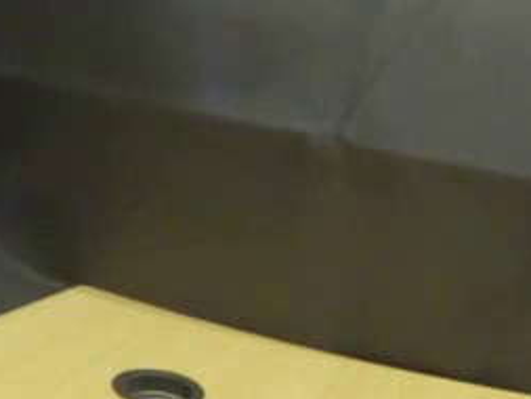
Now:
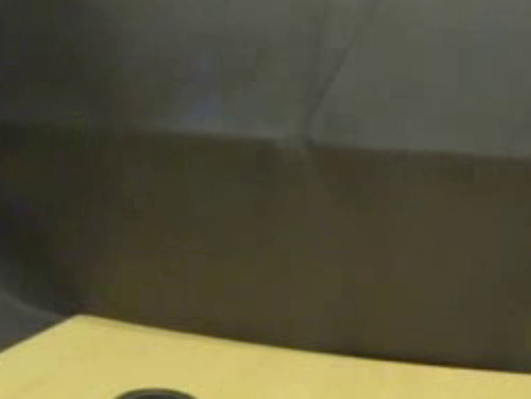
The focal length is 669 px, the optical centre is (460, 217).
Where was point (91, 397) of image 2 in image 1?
[91, 372]
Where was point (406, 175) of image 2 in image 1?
[432, 185]
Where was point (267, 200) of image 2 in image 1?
[290, 195]
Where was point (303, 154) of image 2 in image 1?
[333, 153]
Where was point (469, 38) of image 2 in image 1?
[513, 57]
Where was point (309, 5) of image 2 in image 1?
[360, 5]
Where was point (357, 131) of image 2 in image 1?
[391, 136]
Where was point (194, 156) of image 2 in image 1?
[222, 142]
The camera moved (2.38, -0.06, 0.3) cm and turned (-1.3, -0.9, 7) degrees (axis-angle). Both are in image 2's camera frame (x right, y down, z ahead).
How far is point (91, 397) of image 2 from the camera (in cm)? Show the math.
In image 1: (91, 372)
Lens distortion: too large to triangulate
Estimated depth ≈ 35.7 cm
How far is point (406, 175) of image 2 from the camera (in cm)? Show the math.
In image 1: (432, 185)
Lens distortion: too large to triangulate
Estimated depth ≈ 49.5 cm
